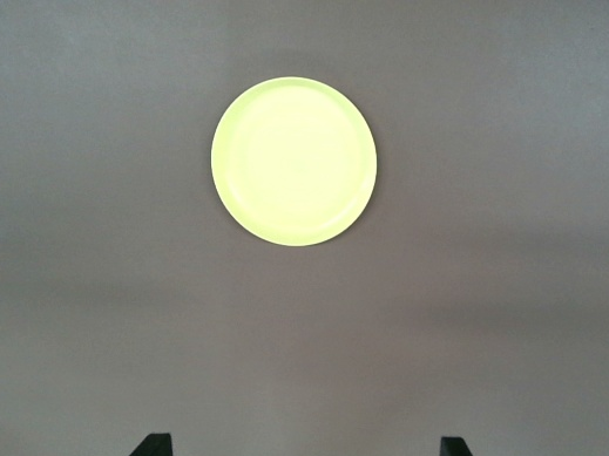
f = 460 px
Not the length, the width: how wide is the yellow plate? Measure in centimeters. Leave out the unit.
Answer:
18.4
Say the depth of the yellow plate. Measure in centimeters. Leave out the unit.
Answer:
51.7
